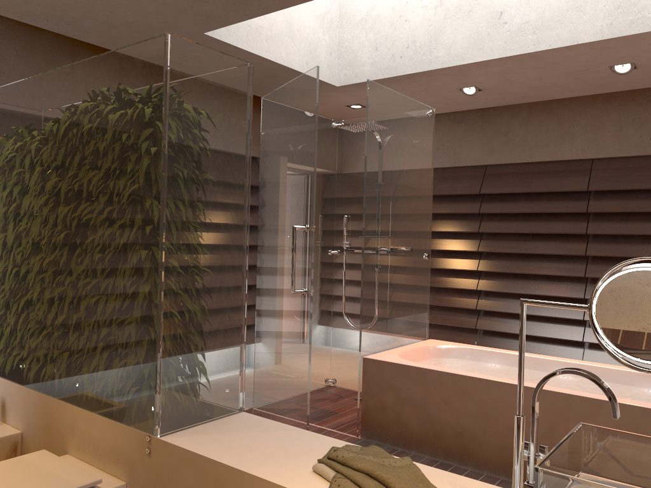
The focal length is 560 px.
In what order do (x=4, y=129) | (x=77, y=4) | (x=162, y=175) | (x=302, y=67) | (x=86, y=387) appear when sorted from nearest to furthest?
(x=162, y=175) < (x=86, y=387) < (x=4, y=129) < (x=77, y=4) < (x=302, y=67)

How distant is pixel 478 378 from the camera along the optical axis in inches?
118

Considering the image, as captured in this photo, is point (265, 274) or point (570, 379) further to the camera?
point (265, 274)

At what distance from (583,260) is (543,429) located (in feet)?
8.65

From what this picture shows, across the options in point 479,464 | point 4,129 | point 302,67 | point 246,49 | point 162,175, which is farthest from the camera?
point 302,67

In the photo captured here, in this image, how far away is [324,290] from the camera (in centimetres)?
461

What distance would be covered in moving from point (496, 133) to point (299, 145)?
2828 millimetres

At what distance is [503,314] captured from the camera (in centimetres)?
545

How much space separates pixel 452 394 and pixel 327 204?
202 cm

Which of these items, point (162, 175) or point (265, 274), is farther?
point (265, 274)

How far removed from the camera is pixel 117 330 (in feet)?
5.90

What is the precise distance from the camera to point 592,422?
2.66 meters

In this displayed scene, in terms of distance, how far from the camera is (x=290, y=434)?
1.74 metres

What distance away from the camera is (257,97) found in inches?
215

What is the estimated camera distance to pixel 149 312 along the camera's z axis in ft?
5.57

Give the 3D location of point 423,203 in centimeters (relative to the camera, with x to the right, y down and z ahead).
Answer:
(70, -29, 405)

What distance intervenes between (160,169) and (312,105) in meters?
1.73

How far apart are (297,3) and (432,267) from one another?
3.39 meters

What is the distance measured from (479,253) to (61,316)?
4364 millimetres

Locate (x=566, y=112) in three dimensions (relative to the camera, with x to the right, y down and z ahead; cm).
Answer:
(218, -119, 511)

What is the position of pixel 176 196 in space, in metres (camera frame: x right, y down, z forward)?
(-0.45, -0.14, 1.69)

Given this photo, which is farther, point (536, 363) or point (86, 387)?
point (536, 363)

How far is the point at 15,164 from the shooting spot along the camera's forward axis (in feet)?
7.36
